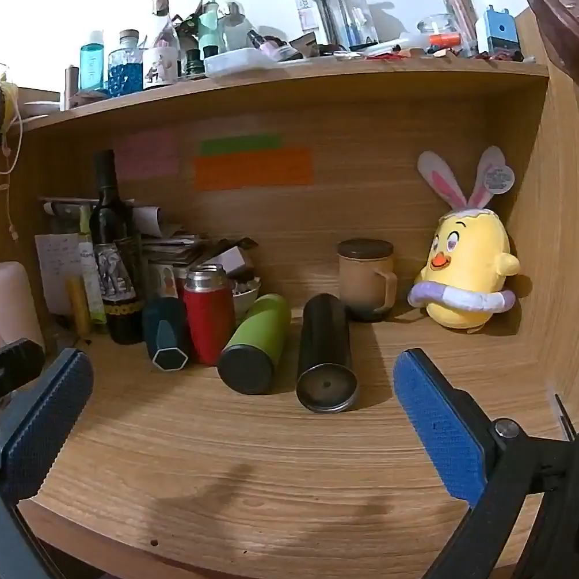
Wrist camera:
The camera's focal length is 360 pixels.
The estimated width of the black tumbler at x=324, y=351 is 0.057 m.
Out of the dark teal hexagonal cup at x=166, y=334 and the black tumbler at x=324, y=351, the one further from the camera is the dark teal hexagonal cup.
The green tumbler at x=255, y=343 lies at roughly 0.380 m from the camera.
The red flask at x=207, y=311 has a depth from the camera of 0.432 m.
